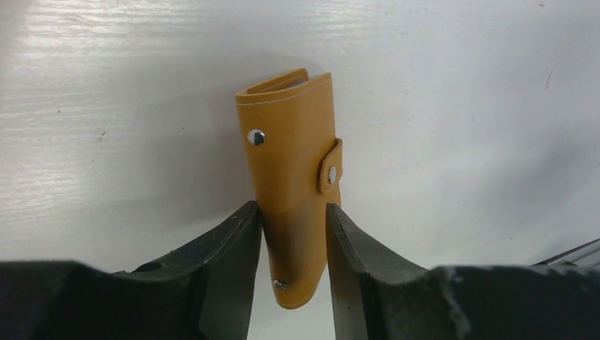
How far back from the lens is the spot at column 17, row 220 in centimeters?
14.8 centimeters
How far back from the lens is the spot at column 376, row 102 in centimeters?
20.9 centimeters
How far back from the lens is the spot at column 82, row 21 in centimeters?
13.7 centimeters
